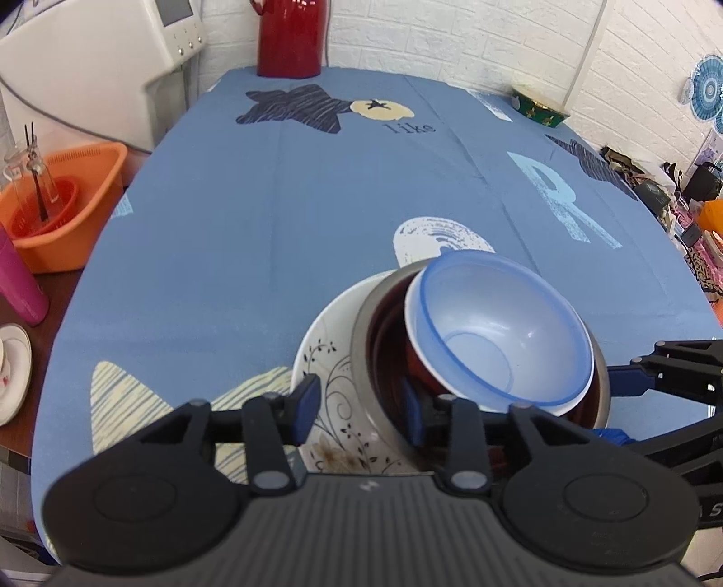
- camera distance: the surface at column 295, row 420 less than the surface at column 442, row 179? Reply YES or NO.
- YES.
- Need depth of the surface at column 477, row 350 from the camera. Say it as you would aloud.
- Seven inches.
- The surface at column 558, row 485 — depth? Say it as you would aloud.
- Two inches.
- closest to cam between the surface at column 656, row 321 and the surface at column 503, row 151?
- The surface at column 656, row 321.
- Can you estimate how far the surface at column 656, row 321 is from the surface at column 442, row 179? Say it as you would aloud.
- Thirteen inches.
